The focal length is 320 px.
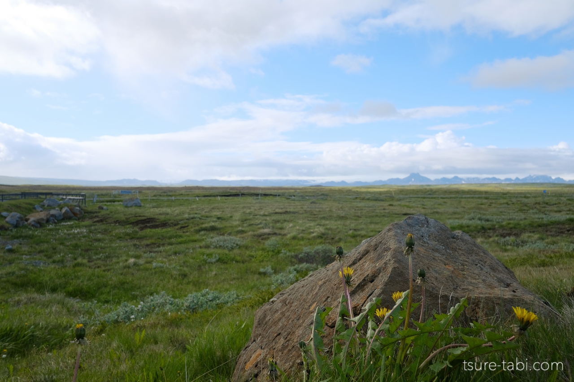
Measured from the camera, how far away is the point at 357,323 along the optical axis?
1.81 metres

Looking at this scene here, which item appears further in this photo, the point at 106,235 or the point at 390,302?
the point at 106,235

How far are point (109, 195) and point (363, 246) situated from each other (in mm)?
72658

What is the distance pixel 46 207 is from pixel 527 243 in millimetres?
37220

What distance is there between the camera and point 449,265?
3.65 metres

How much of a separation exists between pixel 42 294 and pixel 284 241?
38.5 feet

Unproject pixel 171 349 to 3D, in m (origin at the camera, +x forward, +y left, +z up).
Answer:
(4.17, 1.50, -2.07)

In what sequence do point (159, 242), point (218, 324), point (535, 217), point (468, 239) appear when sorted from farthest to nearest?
point (535, 217)
point (159, 242)
point (218, 324)
point (468, 239)

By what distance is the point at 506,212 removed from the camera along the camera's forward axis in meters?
33.2

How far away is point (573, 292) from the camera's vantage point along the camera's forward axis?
3.85 m

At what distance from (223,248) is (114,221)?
46.4ft

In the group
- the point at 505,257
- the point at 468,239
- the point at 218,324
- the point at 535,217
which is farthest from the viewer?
the point at 535,217

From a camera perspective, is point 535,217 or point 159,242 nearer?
point 159,242

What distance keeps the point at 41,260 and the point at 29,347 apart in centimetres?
1072

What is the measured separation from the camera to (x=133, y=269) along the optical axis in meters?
13.1

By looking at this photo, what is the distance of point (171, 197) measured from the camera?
63844 mm

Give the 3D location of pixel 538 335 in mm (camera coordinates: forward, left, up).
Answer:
(2094, -1636, -940)

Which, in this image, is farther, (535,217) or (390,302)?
(535,217)

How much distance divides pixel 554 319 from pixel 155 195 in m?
75.5

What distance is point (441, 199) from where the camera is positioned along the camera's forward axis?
193ft

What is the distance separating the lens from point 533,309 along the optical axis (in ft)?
9.00

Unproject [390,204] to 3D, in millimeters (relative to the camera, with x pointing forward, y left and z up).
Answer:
(45406, -14658, -1963)

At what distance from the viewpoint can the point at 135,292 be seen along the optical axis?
10.6m
